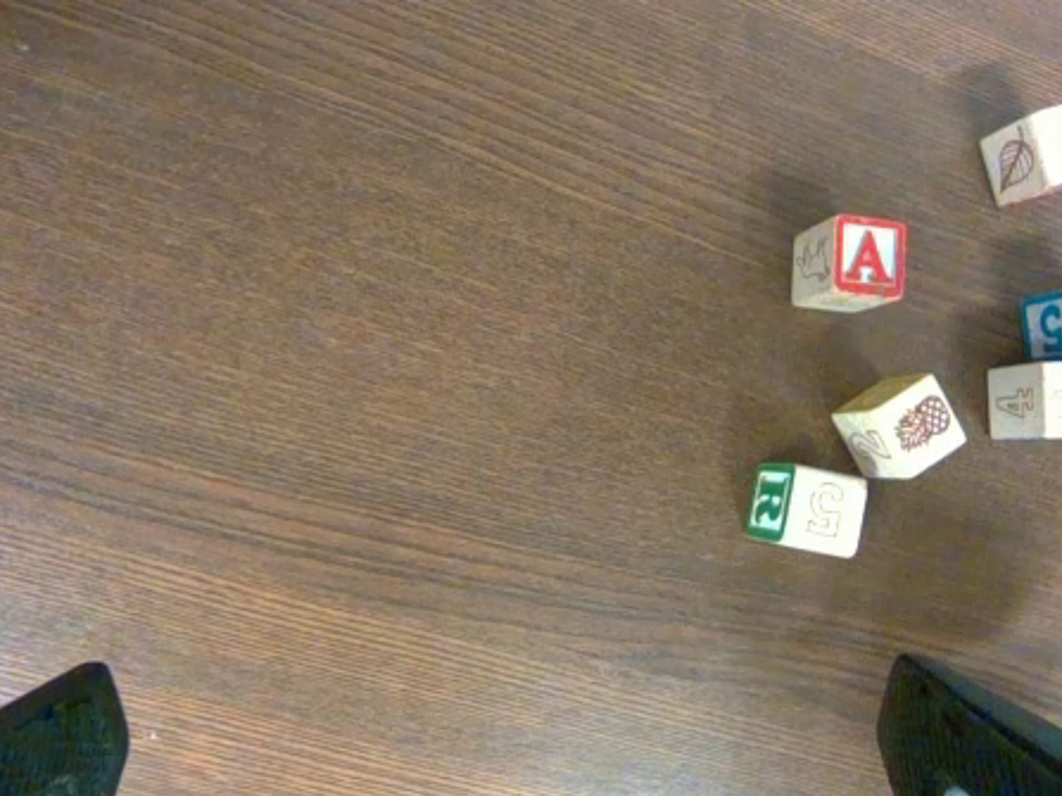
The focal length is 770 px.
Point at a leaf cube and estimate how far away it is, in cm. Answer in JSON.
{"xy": [1046, 153], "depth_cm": 31.2}
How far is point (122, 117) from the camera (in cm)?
28.0
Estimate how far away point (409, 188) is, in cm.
29.7
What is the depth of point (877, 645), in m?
0.320
